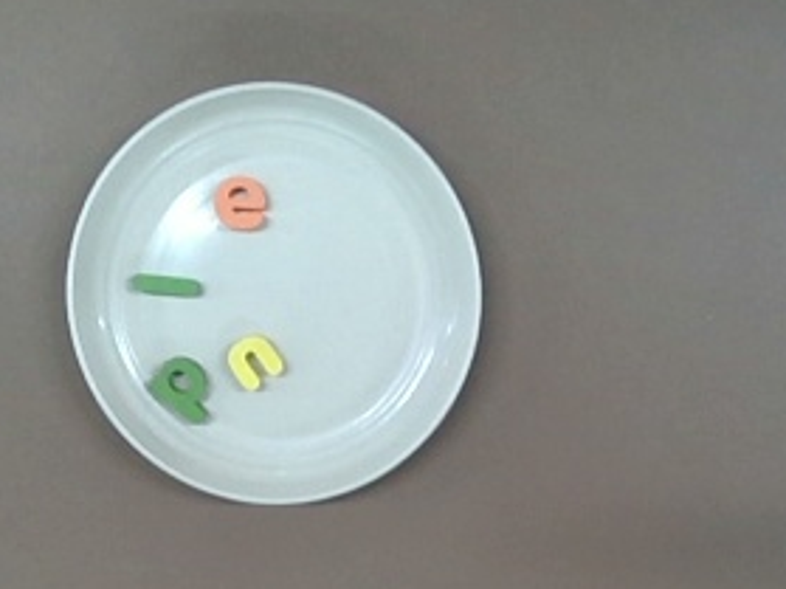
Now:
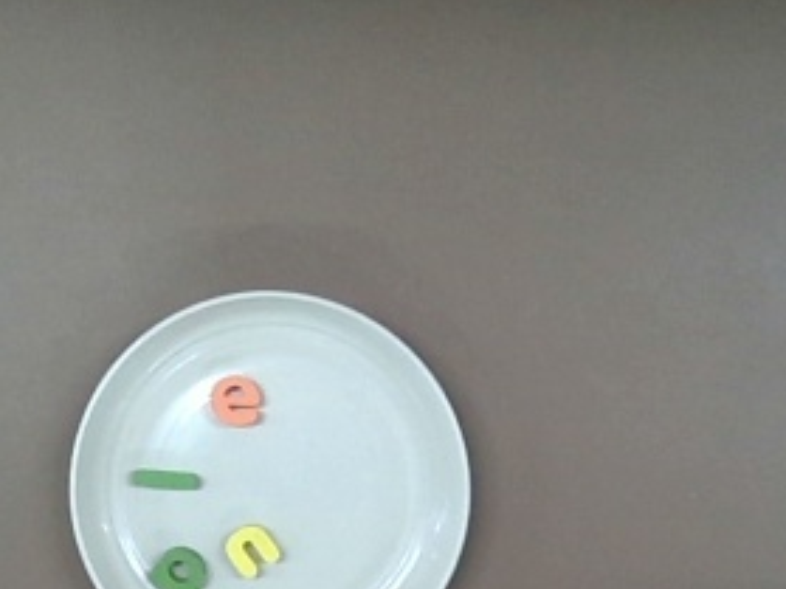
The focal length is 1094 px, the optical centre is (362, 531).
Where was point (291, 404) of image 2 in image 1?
[298, 208]
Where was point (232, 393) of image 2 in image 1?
[236, 194]
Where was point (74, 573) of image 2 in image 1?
[72, 381]
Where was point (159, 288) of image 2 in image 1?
[161, 80]
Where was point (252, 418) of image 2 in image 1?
[257, 222]
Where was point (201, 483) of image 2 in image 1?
[203, 290]
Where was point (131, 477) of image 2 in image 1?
[130, 282]
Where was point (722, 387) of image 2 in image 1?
[746, 203]
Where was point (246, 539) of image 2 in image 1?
[249, 350]
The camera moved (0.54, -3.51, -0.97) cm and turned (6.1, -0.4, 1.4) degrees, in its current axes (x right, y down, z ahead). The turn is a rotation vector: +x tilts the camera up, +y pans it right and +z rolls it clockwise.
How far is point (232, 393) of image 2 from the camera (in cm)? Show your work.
In image 1: (236, 194)
Lens distortion: small
Without the rotation = (236, 194) rotated by (-6.1, 0.4, -1.4) degrees = (240, 321)
Shift in y = 321 − 393 = -72 px
Pixels from centre = 321 − 531 = -210 px
Depth = (focal length × move down − pixels from centre × move ahead) ÷ shift = (1094 × (-3.51) − (-210) × (-0.97)) ÷ (-72) = (-3839.94 − 203.7) ÷ (-72) = -4043.64 ÷ (-72) = 56.2 cm
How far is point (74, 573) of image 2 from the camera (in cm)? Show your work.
In image 1: (72, 381)
Lens distortion: small
Without the rotation = (72, 381) rotated by (-6.1, 0.4, -1.4) degrees = (80, 505)
Shift in y = 505 − 573 = -68 px
Pixels from centre = 505 − 531 = -26 px
Depth = (focal length × move down − pixels from centre × move ahead) ÷ shift = (1094 × (-3.51) − (-26) × (-0.97)) ÷ (-68) = (-3839.94 − 25.22) ÷ (-68) = -3865.16 ÷ (-68) = 56.8 cm
